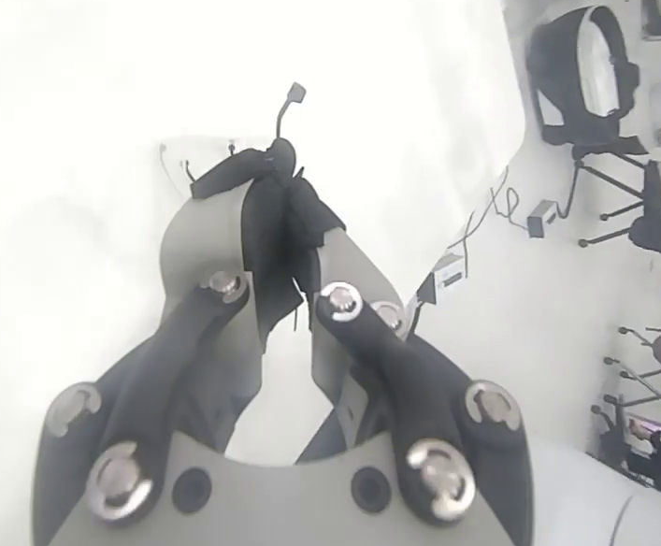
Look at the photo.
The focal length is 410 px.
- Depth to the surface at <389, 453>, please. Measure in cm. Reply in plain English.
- The distance between the lens and the surface at <389, 453> is 7.5 cm.
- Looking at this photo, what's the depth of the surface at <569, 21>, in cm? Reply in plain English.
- The distance between the lens and the surface at <569, 21> is 205.2 cm.
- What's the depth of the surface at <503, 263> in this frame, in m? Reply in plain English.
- Relative to the camera, the surface at <503, 263> sits at a depth of 2.318 m.
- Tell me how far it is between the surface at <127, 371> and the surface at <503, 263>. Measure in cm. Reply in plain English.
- Taking depth into account, the surface at <127, 371> and the surface at <503, 263> are 242.7 cm apart.
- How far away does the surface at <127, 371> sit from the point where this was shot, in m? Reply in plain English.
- The camera is separated from the surface at <127, 371> by 0.081 m.
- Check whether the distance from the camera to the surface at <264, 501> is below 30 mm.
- No.
